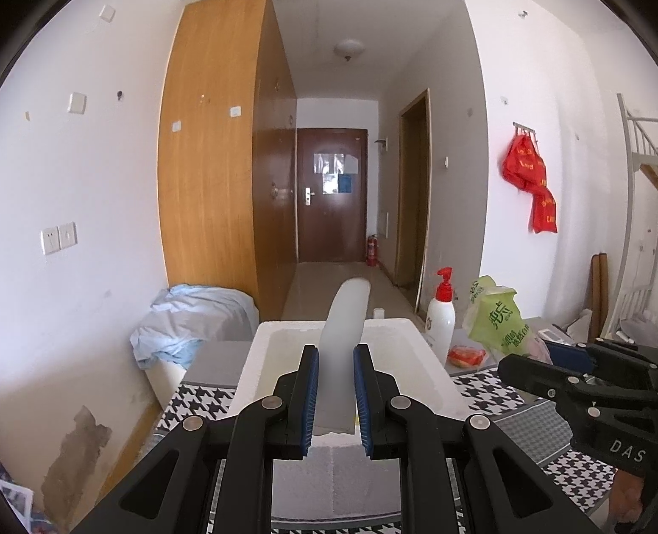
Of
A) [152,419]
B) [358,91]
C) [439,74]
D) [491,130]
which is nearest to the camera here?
[152,419]

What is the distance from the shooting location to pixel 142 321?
105.1cm

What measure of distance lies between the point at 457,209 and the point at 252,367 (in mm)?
1712

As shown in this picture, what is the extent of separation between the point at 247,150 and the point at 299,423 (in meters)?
1.377

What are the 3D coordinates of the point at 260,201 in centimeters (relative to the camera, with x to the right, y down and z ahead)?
(-40.6, -39.6, 149.5)

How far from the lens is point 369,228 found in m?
3.887

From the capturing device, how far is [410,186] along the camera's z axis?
8.626 feet

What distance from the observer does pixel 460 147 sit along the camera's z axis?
1.437 m

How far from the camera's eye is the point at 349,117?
11.221 ft

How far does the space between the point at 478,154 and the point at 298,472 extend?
1641 mm

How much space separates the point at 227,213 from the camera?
129.5cm

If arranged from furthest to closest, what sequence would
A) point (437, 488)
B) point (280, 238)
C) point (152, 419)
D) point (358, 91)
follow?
1. point (358, 91)
2. point (280, 238)
3. point (152, 419)
4. point (437, 488)

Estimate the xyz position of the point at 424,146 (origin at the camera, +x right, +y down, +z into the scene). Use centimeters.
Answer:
(90.3, -117.3, 220.9)

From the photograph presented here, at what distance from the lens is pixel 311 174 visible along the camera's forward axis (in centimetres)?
362.8

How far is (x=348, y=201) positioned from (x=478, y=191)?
2584 millimetres

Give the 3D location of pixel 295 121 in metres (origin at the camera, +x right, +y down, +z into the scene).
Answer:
(-0.480, -2.090, 3.299)

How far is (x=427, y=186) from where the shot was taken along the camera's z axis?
2.018 meters

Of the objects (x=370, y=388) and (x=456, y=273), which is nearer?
(x=370, y=388)

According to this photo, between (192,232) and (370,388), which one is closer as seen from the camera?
(370,388)

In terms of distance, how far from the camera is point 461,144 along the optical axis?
1420 millimetres

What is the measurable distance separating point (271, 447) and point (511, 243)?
5.466 ft

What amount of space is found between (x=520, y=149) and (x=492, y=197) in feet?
1.161

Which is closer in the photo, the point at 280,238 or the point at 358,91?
the point at 280,238
